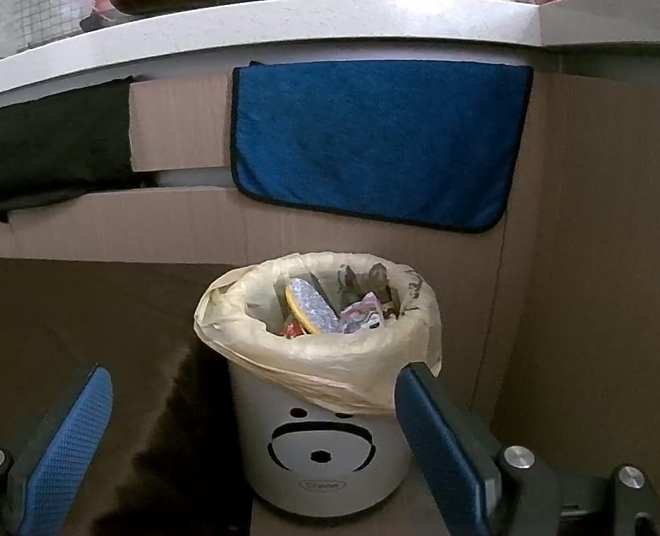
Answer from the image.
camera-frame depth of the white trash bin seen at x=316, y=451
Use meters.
The white trash bin seen at x=316, y=451 sits about 0.436 meters away.
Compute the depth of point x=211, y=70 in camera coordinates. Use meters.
Close to 0.502 meters.
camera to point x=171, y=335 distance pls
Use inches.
Close to 17.4 inches.
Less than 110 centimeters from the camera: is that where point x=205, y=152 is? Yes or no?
yes
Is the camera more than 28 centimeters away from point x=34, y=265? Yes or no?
yes
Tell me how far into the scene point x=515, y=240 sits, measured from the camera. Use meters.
Looks like 0.566 meters.
